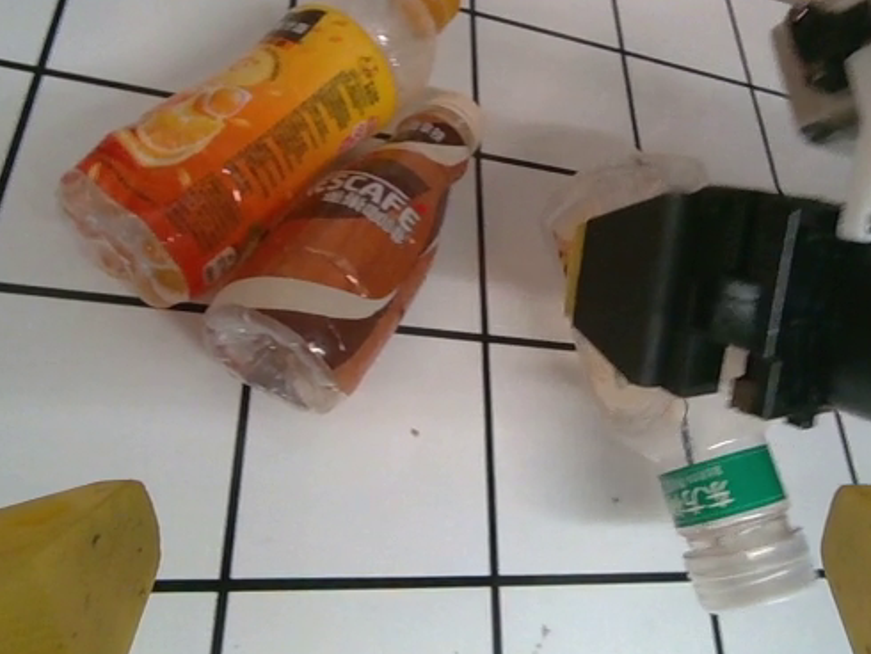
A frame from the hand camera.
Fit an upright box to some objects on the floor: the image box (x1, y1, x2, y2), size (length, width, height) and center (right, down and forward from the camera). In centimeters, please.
brown coffee bottle: [204, 92, 480, 412], [15.8, 5.4, 6.3], [-2.3, -4.2, 28.6] cm

